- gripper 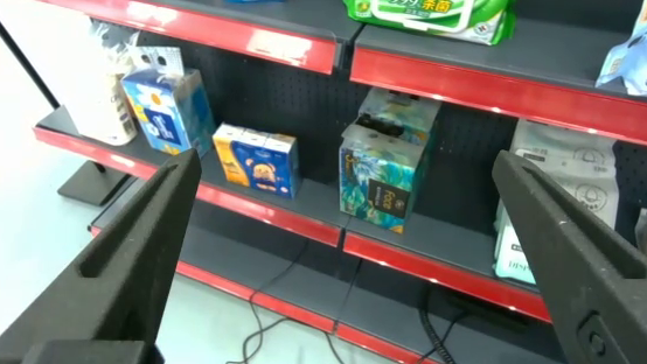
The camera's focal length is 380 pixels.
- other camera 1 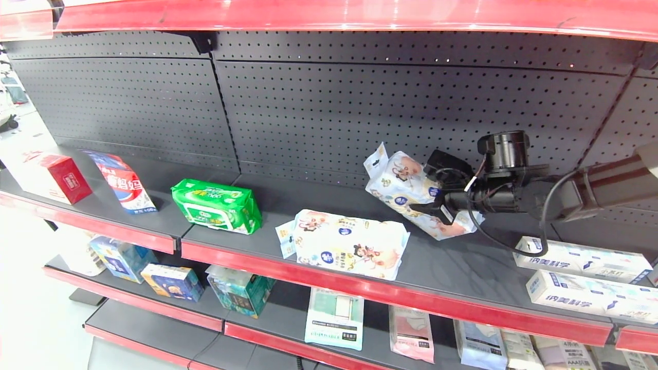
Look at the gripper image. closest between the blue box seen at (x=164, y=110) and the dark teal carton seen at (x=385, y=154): The dark teal carton.
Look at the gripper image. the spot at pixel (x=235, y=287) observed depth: 101.2 centimeters.
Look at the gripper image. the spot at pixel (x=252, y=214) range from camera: 78.7 centimeters.
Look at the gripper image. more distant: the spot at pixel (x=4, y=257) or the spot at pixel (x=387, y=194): The spot at pixel (x=4, y=257).
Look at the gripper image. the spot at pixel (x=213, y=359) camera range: 107.6 centimeters.
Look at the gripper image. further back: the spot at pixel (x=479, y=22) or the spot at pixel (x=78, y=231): The spot at pixel (x=78, y=231).
